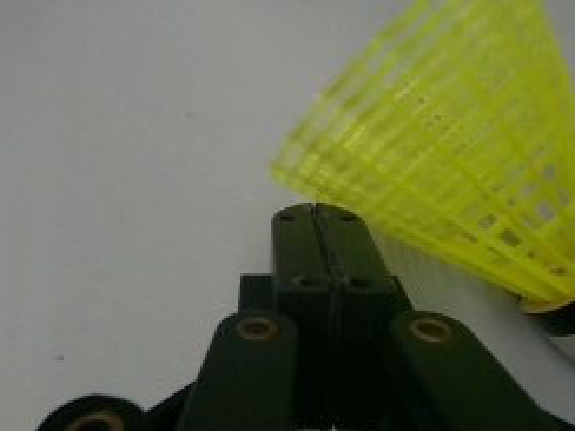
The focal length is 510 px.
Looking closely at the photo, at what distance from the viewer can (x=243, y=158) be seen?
0.453ft

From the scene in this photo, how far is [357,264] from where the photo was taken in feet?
0.265

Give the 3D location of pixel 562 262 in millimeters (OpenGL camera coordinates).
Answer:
(46, -8, -88)

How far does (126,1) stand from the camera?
0.163 metres

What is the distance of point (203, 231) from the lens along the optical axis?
132 mm

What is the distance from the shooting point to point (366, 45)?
14.6 centimetres

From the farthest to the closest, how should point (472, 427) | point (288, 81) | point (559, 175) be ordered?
point (288, 81) > point (559, 175) > point (472, 427)

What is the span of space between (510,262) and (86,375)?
9.8 cm

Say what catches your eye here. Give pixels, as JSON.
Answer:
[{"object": "skirt", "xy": [470, 161]}]

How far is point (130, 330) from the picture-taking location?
125 millimetres

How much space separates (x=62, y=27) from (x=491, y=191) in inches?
5.60

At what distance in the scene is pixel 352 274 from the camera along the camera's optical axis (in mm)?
78

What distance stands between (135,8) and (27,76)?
1.60 inches

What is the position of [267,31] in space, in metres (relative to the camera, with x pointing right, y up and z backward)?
(-0.006, 0.055, -0.152)

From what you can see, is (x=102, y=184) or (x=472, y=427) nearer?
(x=472, y=427)

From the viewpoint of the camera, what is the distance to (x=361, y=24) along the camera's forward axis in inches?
5.88

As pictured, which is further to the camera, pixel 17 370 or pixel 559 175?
pixel 17 370

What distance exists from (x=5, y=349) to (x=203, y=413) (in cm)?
9.7
